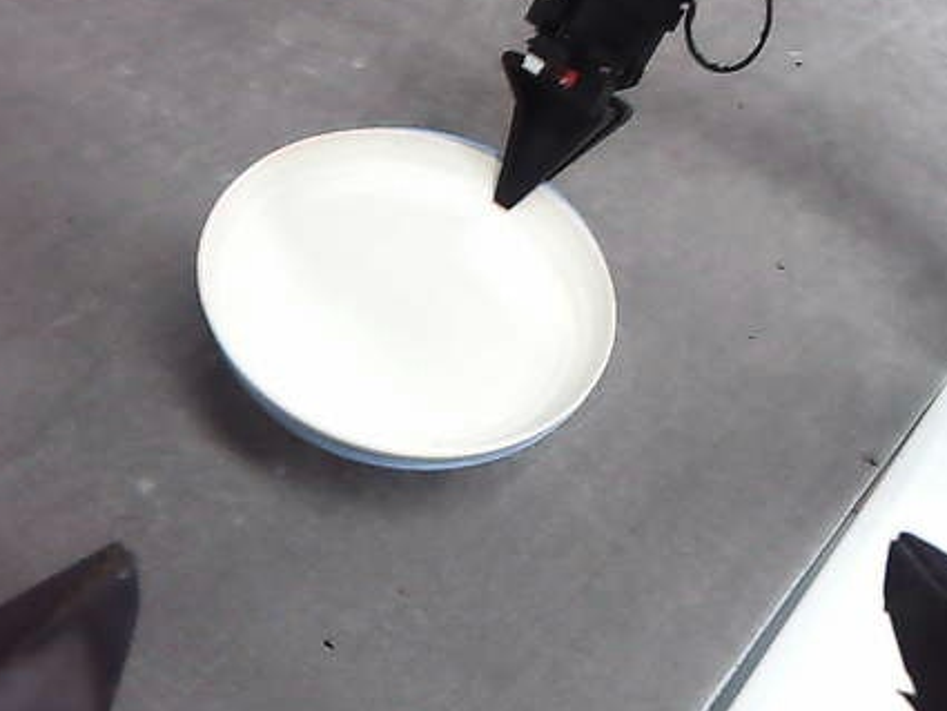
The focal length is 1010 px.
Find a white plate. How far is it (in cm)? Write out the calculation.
Location: (417, 324)
Endpoints: (201, 298), (613, 298)
Size in pixels = 613 - 201 = 412 px
Actual size ≈ 21.8 cm
Depth = focal length * actual size / size in pixels = 1010 * 21.8 / 412 = 53.4 cm
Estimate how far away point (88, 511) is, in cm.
52.3
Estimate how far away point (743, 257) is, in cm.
69.4
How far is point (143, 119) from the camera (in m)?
0.746
